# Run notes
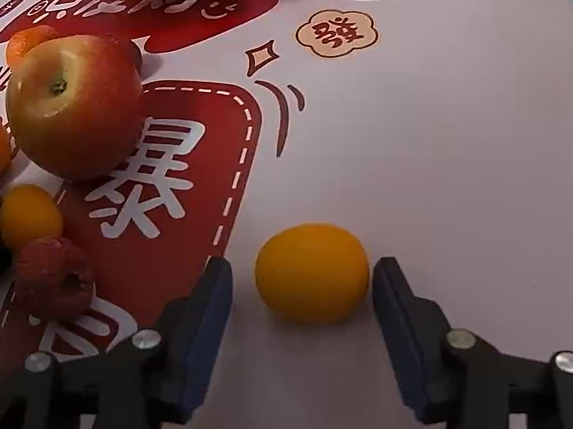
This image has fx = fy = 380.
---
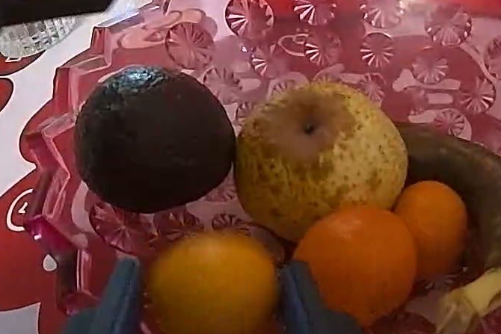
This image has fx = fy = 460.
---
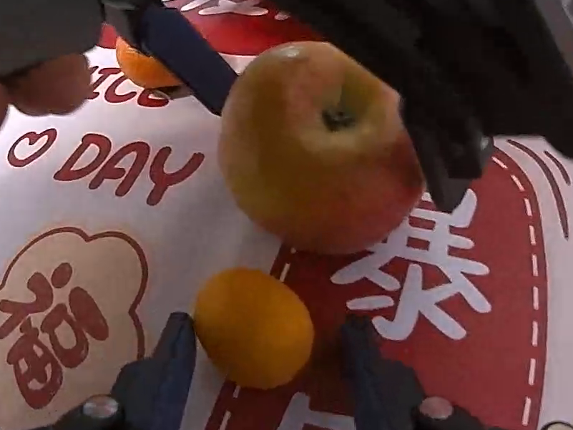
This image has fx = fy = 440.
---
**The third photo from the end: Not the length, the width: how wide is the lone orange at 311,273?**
About 1.3 inches.

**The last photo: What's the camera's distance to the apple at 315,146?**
About 4.5 inches.

